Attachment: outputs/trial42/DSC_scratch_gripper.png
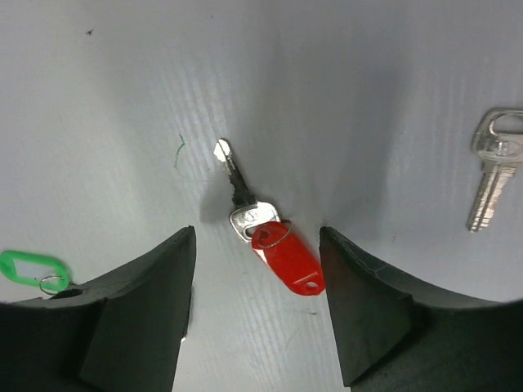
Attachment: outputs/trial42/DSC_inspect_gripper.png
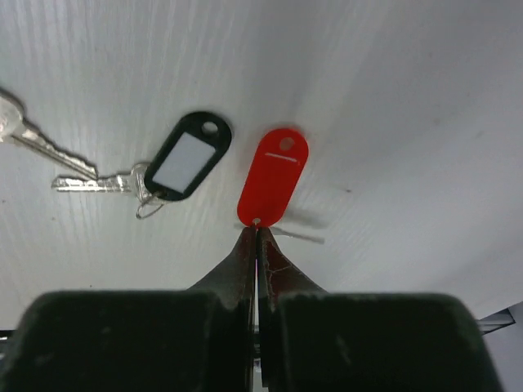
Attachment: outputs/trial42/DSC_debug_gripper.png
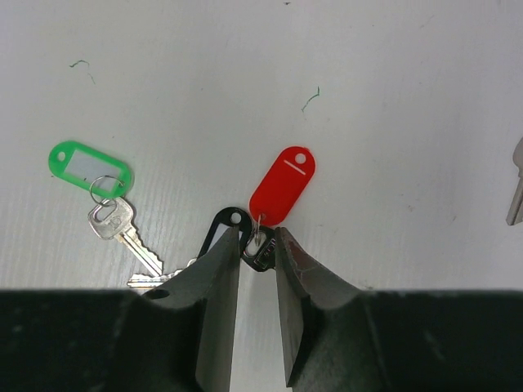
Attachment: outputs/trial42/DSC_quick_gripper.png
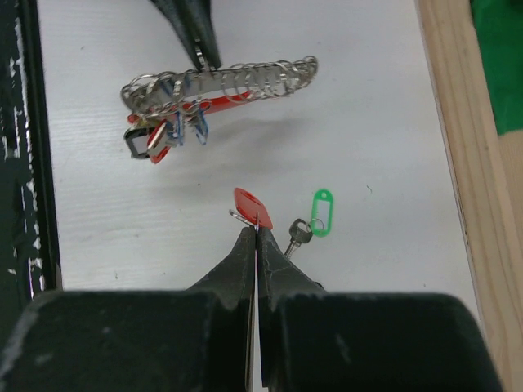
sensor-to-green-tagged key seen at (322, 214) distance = 33 centimeters
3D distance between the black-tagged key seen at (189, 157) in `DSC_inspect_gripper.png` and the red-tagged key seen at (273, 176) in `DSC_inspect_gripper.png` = 4 centimeters
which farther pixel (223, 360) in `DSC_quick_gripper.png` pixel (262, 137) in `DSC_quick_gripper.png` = Pixel (262, 137) in `DSC_quick_gripper.png`
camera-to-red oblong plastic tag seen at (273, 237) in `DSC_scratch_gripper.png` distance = 15 centimeters
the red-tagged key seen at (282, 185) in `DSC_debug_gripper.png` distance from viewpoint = 18 centimeters
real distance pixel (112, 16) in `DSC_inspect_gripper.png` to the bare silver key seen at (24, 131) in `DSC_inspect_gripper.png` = 6 centimeters
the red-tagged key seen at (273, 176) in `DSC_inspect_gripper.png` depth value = 14 centimeters
